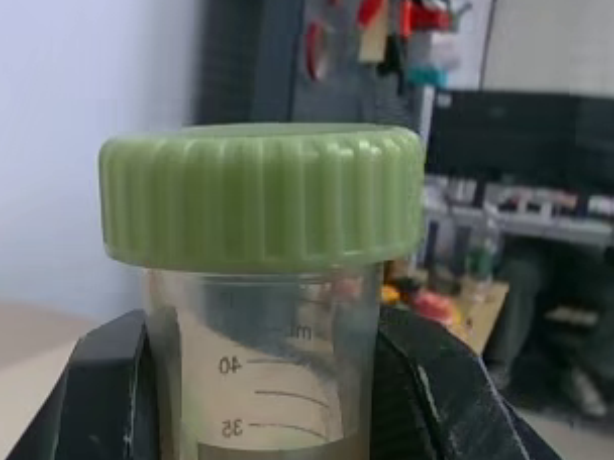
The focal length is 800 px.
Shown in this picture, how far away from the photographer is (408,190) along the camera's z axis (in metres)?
0.082

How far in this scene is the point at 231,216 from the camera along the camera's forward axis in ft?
0.242

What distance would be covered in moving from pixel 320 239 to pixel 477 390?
0.068 ft

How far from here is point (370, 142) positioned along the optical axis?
7.7cm

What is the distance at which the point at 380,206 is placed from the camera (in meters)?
0.078

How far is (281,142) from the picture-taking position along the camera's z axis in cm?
7.4

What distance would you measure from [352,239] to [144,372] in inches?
1.09

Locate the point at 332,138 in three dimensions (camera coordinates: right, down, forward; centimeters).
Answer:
(0.2, -0.9, 7.6)

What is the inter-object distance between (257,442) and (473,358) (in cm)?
2.4

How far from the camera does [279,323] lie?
79 millimetres

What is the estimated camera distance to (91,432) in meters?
0.069

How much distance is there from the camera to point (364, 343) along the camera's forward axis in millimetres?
85

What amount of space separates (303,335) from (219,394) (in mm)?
11

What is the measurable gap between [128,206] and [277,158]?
0.016 metres

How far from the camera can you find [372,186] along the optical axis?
7.7 centimetres

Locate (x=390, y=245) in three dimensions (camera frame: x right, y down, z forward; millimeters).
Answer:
(8, 2, 80)

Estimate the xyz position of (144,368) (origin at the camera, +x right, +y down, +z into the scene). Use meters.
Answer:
(-0.018, 0.015, 0.086)
